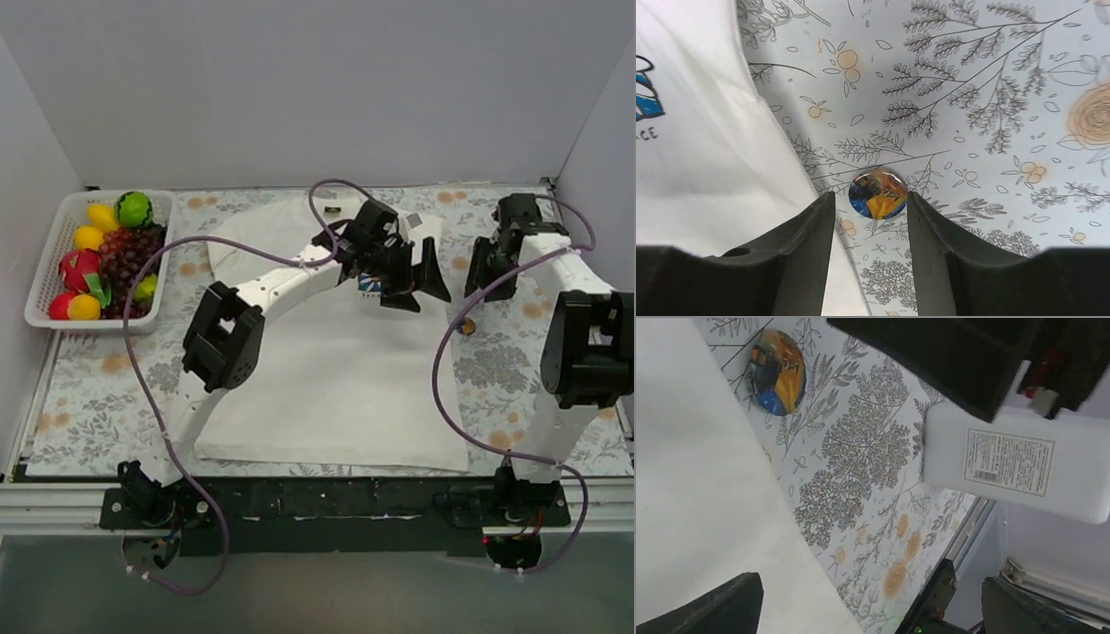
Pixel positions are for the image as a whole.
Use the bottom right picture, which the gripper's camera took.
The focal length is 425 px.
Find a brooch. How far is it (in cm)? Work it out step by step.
Pixel: (776, 356)
Opposite edges: (776, 330), (776, 415)
Size in pixels = 415 - 330 = 85 px
Actual size: about 4.3 cm
Distance from the camera = focal length * actual size / size in pixels = 425 * 4.3 / 85 = 21.5 cm
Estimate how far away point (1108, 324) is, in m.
0.117
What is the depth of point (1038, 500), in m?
0.346
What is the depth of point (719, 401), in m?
0.200
